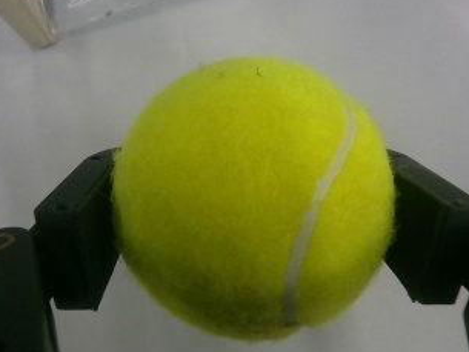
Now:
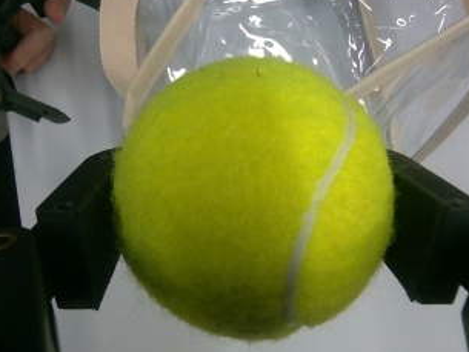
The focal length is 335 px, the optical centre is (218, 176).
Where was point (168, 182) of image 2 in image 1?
moved
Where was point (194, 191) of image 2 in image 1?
moved
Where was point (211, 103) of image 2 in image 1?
moved
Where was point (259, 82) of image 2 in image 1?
moved
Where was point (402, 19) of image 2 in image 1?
out of view
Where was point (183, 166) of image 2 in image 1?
moved
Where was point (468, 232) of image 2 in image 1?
on the gripper
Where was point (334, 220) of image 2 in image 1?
moved
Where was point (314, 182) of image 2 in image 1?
moved
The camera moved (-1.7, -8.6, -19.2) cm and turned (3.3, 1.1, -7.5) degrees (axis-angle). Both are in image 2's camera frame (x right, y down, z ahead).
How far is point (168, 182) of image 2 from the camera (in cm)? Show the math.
Same point in image 1: it moved, so can't triangulate
Estimated depth ≈ 6.8 cm
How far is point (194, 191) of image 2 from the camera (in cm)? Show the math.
Same point in image 1: it moved, so can't triangulate
Estimated depth ≈ 6.6 cm
